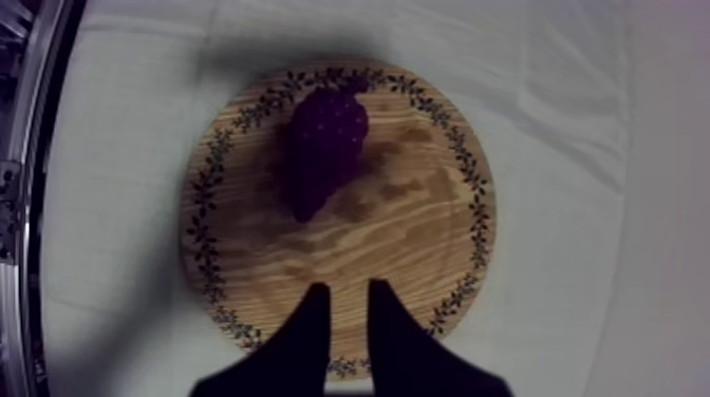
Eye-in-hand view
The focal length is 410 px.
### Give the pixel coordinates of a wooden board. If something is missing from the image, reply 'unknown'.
<423, 232>

